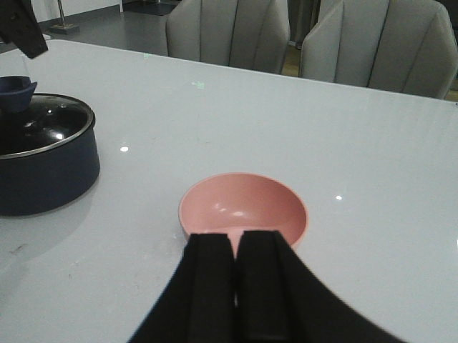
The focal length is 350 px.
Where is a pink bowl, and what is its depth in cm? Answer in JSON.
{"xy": [232, 203], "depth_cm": 41.2}
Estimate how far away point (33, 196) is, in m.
0.414
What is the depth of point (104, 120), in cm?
64.9
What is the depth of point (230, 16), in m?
1.356
